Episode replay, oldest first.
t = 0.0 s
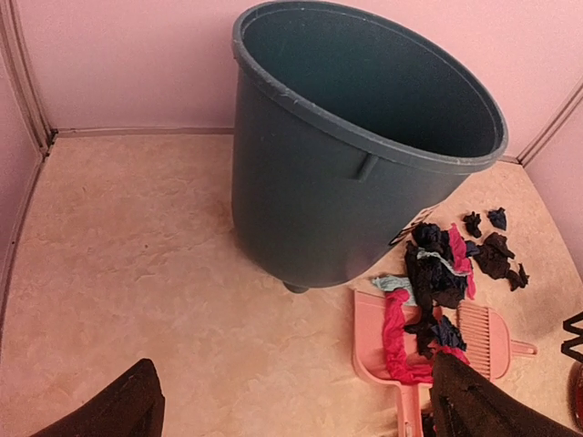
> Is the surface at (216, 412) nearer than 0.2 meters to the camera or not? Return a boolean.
false
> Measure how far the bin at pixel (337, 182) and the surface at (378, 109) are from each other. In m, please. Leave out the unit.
0.227
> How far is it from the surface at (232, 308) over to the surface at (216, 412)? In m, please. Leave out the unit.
0.126
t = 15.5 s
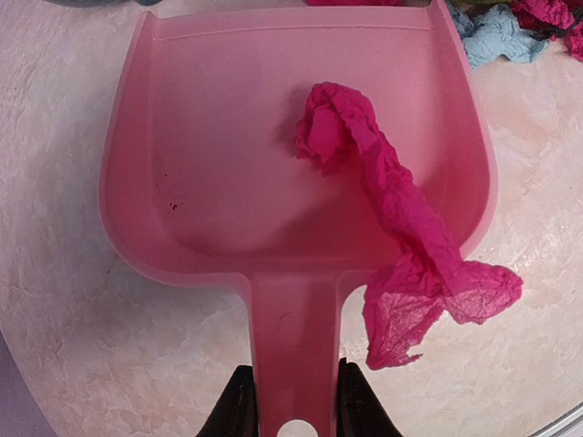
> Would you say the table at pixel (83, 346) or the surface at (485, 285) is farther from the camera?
table at pixel (83, 346)
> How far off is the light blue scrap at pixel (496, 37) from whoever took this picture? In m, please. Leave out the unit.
0.128
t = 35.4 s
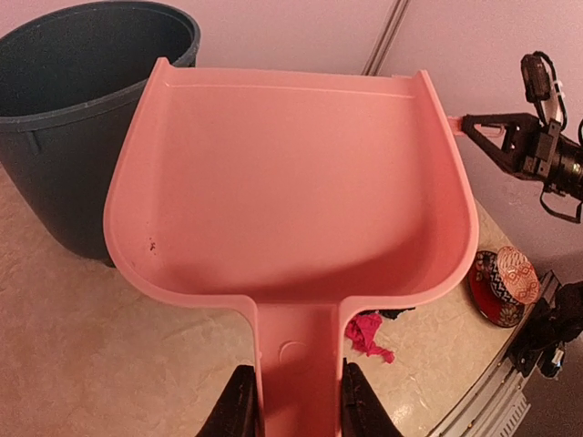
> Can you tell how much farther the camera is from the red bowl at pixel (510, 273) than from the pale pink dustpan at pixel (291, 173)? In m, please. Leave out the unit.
0.365
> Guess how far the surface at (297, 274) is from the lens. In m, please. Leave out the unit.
0.127
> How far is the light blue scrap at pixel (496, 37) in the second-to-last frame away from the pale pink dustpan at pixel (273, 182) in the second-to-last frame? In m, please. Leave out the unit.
0.143
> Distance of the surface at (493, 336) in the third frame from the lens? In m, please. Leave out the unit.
0.462
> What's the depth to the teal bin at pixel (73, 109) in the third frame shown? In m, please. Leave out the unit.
0.171
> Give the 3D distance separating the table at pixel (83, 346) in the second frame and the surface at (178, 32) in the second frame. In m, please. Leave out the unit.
0.258
